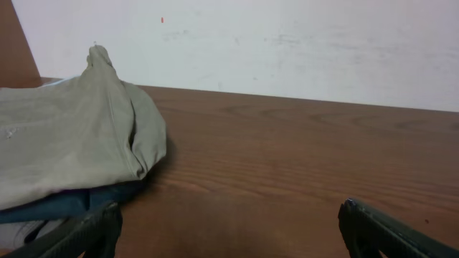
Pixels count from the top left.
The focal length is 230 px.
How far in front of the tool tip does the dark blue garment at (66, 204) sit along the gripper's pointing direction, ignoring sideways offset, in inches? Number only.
4.6
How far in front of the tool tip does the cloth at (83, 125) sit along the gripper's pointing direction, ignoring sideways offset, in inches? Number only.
7.4
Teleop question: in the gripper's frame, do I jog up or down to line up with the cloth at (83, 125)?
down
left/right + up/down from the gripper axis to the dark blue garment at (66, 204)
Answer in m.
left by 0.179, then down by 0.112
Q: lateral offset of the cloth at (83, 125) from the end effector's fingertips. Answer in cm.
left by 18.2
